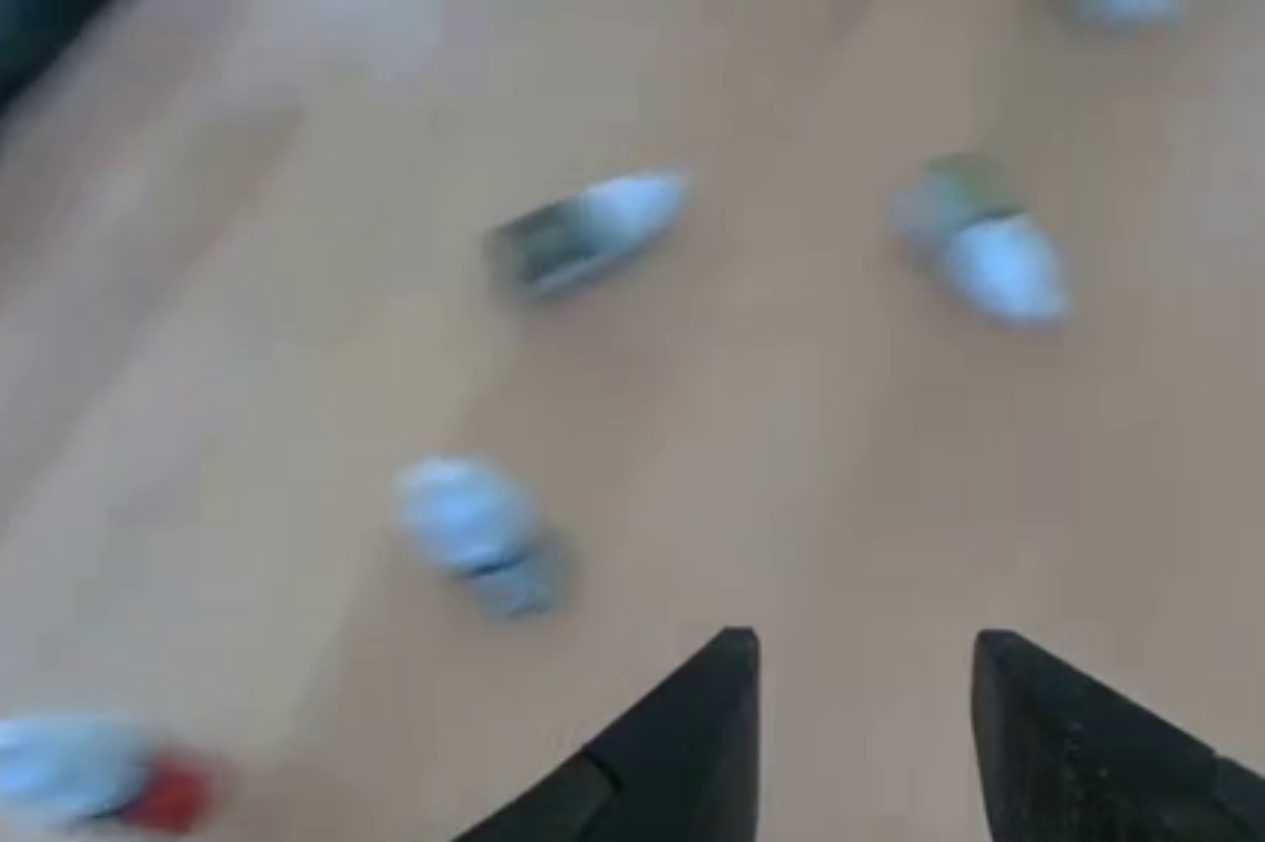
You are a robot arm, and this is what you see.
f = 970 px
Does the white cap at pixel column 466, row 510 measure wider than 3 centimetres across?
no
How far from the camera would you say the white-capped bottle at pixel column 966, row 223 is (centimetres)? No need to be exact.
23 centimetres
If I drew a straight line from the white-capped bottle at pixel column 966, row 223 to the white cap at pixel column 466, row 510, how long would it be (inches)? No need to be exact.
5 inches
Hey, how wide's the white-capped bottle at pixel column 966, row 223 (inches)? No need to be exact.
1 inch
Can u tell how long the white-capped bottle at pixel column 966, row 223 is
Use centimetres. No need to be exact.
5 centimetres
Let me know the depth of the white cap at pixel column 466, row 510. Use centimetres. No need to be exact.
18 centimetres
